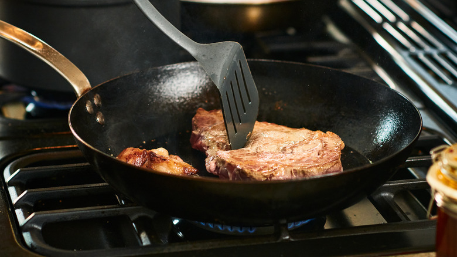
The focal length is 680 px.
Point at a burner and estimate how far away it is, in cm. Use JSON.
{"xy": [239, 230], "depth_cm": 53.8}
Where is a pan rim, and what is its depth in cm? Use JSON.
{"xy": [252, 182], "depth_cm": 45.9}
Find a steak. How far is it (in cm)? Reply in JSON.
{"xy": [265, 150], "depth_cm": 59.3}
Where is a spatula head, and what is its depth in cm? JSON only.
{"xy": [239, 100], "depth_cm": 61.1}
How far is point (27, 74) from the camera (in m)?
0.692
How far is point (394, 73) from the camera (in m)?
0.808
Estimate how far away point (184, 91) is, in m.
0.704
